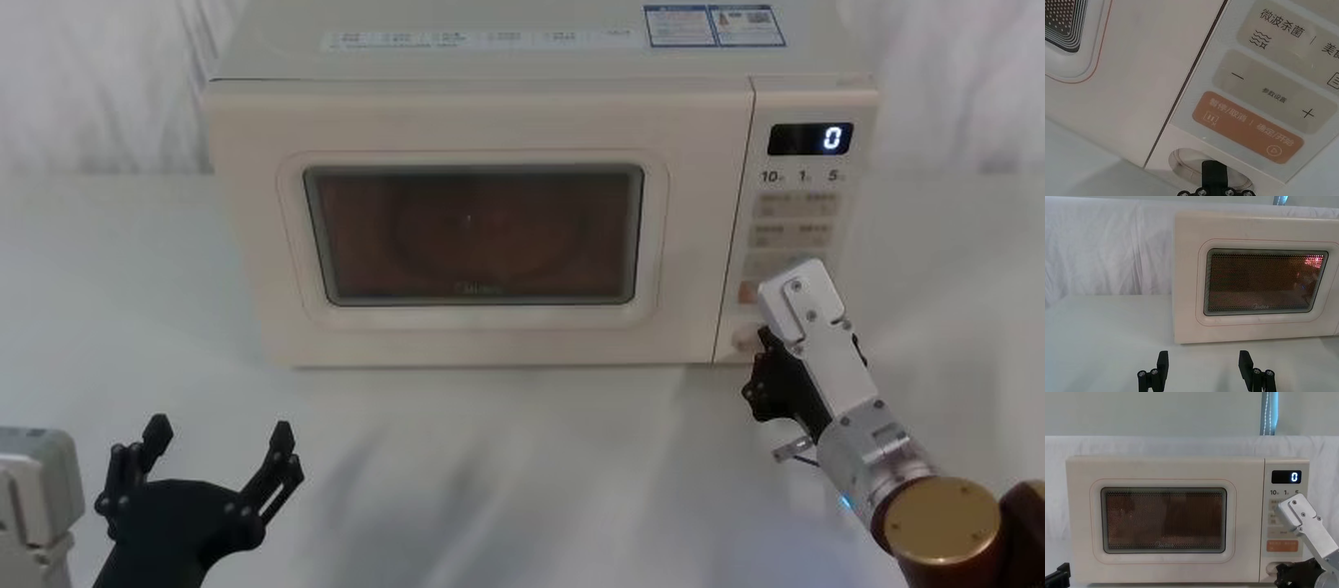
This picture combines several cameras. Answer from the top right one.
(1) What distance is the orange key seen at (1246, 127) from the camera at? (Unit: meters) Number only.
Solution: 0.139
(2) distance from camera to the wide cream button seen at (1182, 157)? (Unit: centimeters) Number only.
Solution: 16.4
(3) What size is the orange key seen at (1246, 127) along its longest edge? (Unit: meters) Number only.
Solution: 0.059
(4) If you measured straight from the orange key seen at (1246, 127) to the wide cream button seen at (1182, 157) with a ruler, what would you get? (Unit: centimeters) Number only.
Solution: 5.0
